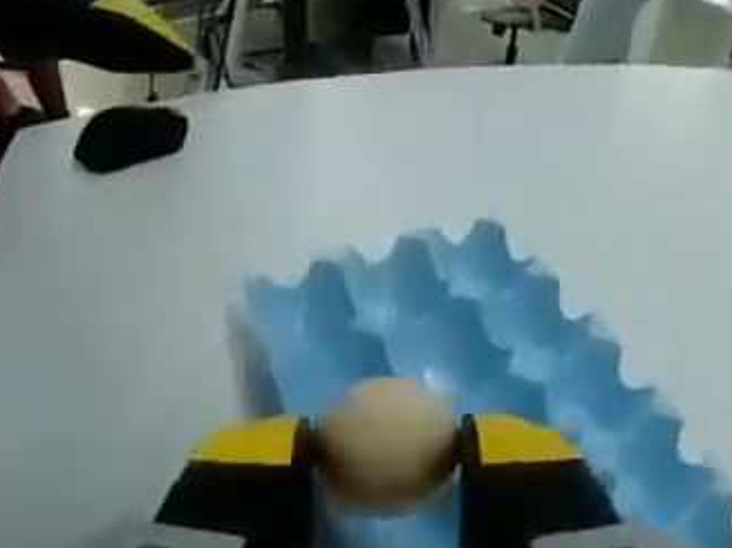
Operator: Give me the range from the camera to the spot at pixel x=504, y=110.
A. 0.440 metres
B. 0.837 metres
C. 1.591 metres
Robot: A
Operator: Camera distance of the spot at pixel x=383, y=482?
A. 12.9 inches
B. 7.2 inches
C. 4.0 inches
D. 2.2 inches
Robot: C
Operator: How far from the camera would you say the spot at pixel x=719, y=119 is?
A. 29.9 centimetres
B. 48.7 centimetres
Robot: B
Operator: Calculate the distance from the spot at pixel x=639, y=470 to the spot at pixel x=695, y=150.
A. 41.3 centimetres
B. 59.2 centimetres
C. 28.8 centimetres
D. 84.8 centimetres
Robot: A
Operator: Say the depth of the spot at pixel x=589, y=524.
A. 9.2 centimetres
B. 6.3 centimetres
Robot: B
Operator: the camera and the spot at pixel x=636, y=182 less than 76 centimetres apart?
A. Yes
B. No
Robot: A
